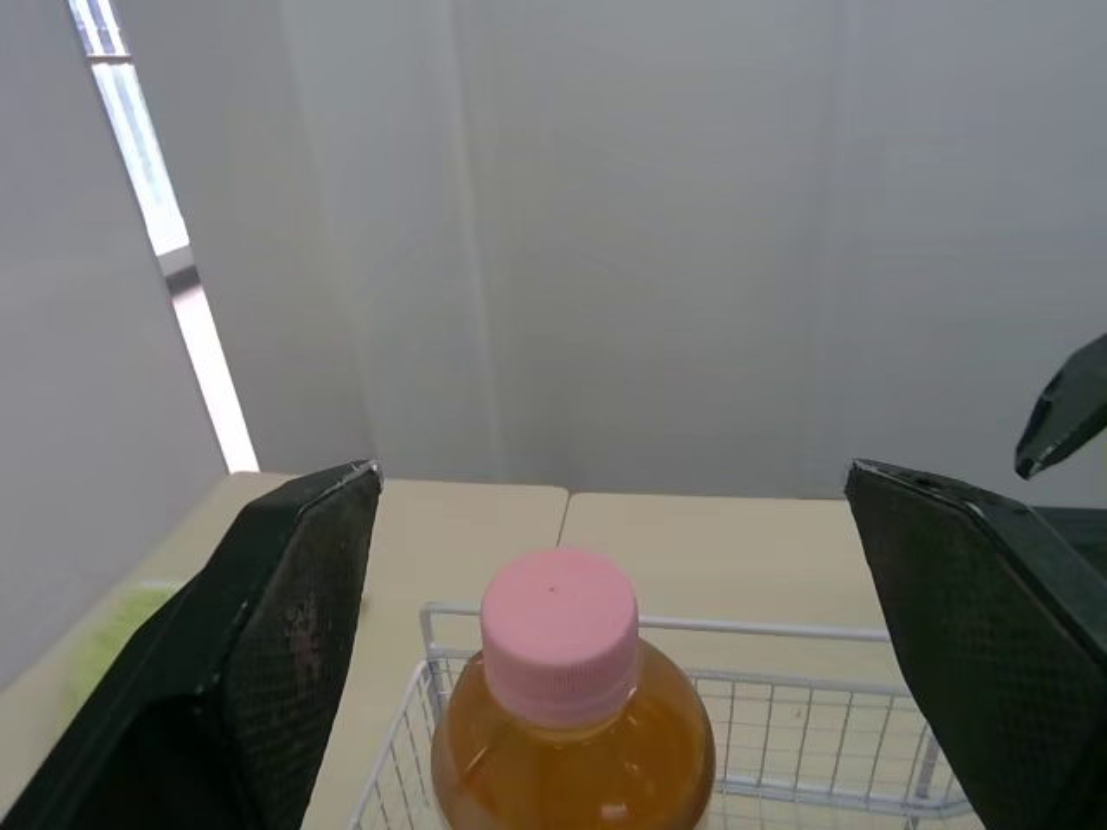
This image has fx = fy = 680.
The camera depth at the pink-capped bottle at (575, 727) is eleven centimetres.
The z-distance from the camera to the pink cap at (559, 609) is twelve centimetres.
